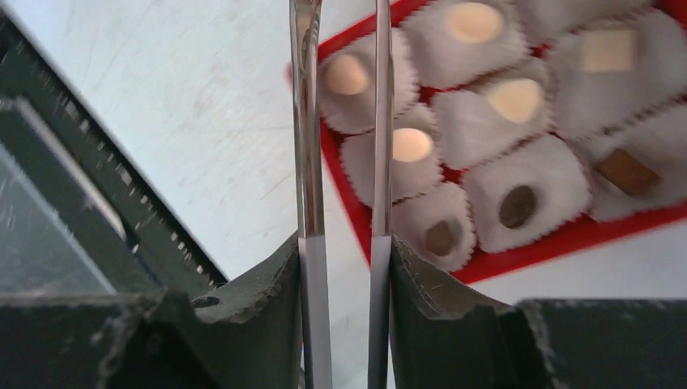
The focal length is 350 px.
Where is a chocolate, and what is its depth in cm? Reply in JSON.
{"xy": [621, 169], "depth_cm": 24.8}
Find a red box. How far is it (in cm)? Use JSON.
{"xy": [585, 232], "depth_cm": 24.6}
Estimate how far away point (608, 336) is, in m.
0.032
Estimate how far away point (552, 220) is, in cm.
26.5
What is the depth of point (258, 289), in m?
0.085
